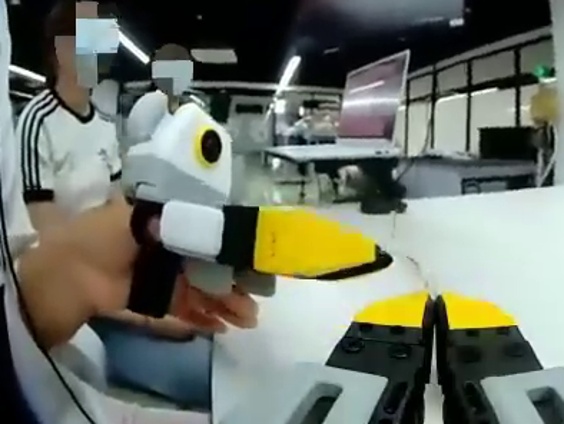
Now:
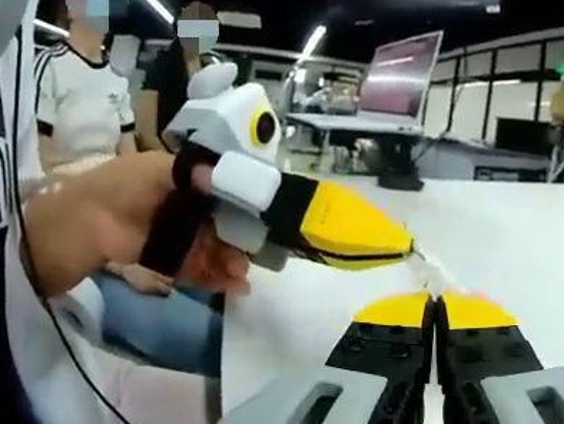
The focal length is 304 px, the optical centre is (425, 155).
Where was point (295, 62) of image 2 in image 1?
[274, 93]
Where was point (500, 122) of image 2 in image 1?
[482, 132]
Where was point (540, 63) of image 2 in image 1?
[515, 69]
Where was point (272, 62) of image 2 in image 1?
[251, 95]
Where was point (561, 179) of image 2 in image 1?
[550, 182]
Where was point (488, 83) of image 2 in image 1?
[467, 95]
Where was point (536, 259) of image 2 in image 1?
[523, 268]
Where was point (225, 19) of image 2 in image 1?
[201, 56]
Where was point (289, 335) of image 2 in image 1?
[277, 368]
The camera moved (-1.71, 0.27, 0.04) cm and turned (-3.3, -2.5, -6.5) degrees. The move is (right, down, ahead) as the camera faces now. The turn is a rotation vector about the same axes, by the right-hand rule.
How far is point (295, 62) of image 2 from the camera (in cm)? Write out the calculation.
In image 1: (274, 93)
Lens distortion: too large to triangulate
Depth by eye ≈ 501.4 cm
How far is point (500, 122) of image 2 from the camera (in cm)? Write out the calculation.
In image 1: (482, 132)
Lens distortion: small
Corrected for the turn = (482, 132) rotated by (3.3, 2.5, 6.5) degrees = (499, 122)
Disparity in x = 499 - 500 = -1 px, too small to triangulate
Depth by eye ≈ 409.0 cm
